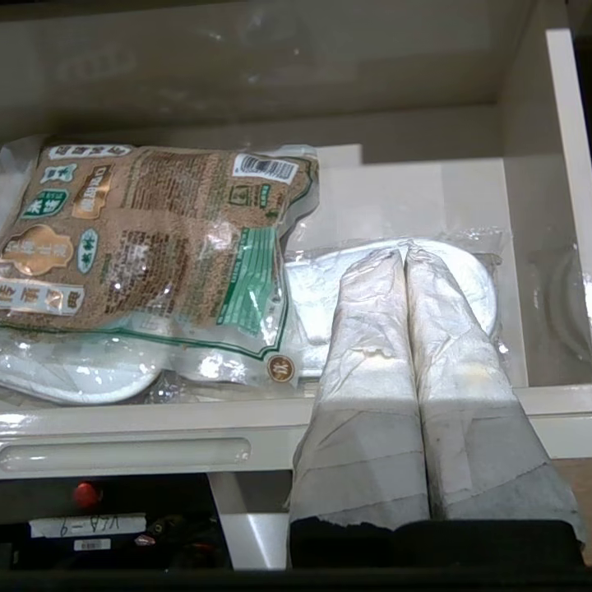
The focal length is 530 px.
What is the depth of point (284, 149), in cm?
50.4
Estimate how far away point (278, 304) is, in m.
0.430
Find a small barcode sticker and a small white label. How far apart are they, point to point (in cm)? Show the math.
Small barcode sticker: at (250, 165), depth ≈ 46.5 cm
Small white label: at (67, 527), depth ≈ 59.1 cm
Difference across the image ≈ 43.9 cm
Depth difference = 59.1 - 46.5 = 12.6 cm
Total distance = sqrt(difference across the image^2 + depth difference^2) = sqrt(43.9^2 + 12.6^2) = 45.7 cm
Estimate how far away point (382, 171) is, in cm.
50.4
